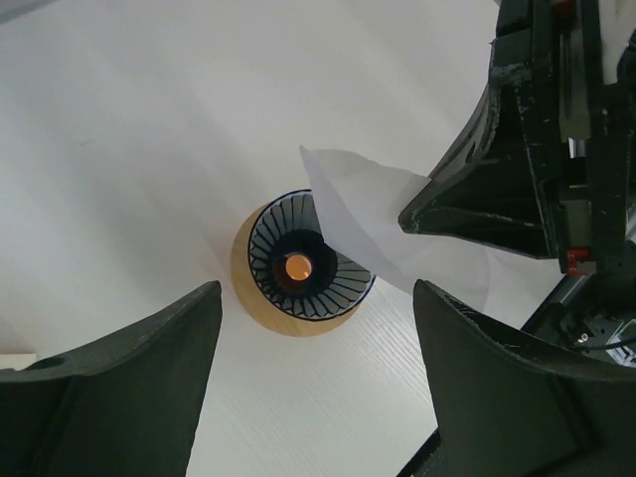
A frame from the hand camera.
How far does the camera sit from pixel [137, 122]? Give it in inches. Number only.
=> 18.1
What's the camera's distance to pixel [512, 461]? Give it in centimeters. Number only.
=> 7.6
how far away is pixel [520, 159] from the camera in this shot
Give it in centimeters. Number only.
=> 15.1
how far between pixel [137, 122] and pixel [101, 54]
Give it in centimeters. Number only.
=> 10.0
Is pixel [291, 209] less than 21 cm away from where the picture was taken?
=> No.
